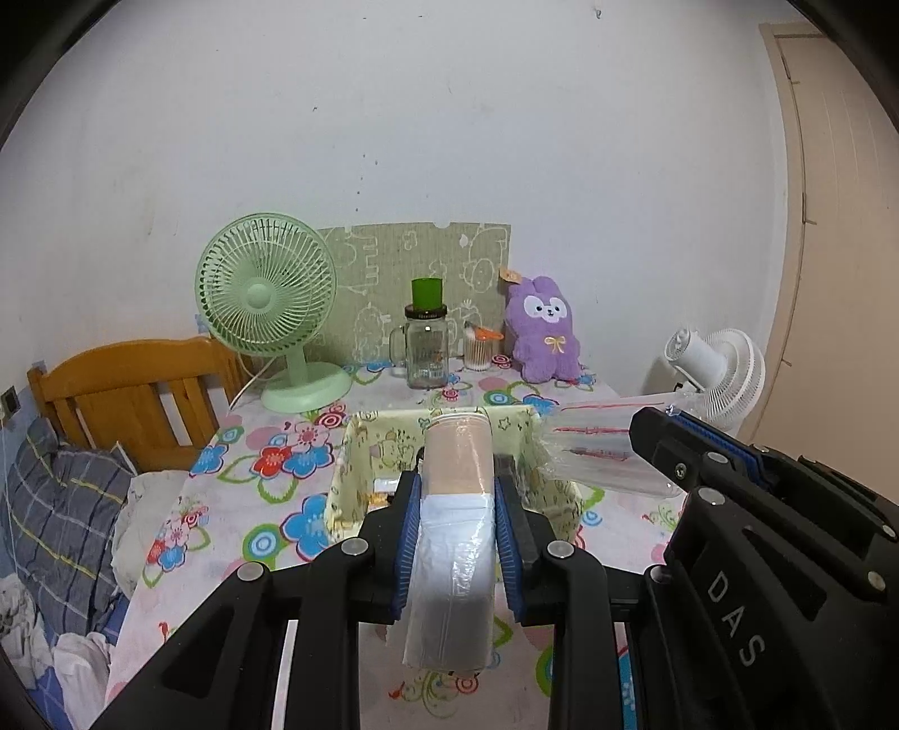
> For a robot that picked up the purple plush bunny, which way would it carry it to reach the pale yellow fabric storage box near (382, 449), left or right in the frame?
left
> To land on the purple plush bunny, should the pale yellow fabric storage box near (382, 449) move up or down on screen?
up
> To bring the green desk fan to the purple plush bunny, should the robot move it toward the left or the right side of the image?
right
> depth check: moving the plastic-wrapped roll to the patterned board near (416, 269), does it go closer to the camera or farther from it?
farther
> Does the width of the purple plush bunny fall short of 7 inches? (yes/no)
yes
